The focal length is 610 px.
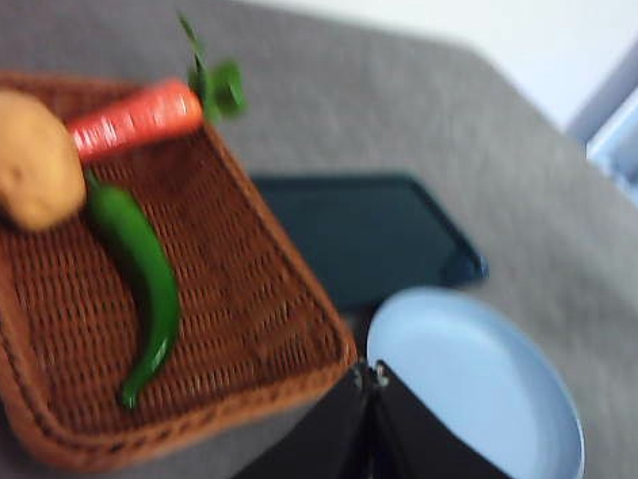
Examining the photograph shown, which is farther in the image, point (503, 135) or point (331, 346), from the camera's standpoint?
point (503, 135)

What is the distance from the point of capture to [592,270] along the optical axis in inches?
29.30

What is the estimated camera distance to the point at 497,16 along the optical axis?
116.7cm

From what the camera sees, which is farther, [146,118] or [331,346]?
[146,118]

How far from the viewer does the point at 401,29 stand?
1.058m

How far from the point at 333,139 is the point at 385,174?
0.232 feet

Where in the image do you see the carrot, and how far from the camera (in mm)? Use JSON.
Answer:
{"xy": [134, 118], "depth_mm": 459}

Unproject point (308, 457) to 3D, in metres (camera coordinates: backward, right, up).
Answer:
(-0.089, -0.002, -0.032)

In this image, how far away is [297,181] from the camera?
1.956 feet

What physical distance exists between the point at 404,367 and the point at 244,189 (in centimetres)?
18.6

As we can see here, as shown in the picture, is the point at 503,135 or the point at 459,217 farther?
the point at 503,135

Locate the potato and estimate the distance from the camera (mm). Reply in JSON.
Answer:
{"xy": [16, 156], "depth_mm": 379}

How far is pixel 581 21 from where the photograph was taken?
51.78 inches

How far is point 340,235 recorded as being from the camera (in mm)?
566

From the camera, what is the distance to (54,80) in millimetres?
453

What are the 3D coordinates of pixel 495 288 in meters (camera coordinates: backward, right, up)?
(-0.623, 0.182, -0.051)

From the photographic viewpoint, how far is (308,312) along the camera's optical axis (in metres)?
0.409

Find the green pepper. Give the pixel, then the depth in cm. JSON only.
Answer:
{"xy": [141, 286], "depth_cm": 39.7}

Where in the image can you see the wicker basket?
[267,386]

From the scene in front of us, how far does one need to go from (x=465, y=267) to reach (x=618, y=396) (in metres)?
0.196

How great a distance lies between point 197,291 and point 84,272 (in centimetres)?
7.2
